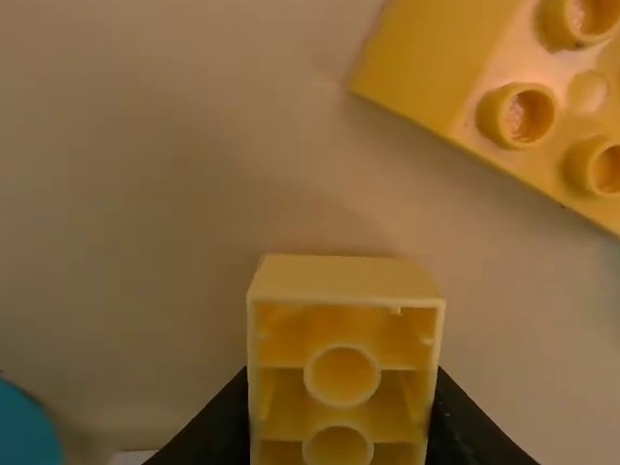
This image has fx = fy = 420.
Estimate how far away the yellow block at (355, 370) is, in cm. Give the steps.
True span ≈ 3.3 cm
Edges: (248, 370), (437, 370)
Span in pixels = 437 - 248 = 189 px
Depth = focal length · true span / span in pixels = 420 · 3.3 / 189 = 7.3 cm
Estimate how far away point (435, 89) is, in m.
0.063
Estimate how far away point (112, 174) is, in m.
0.085
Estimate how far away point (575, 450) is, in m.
0.110
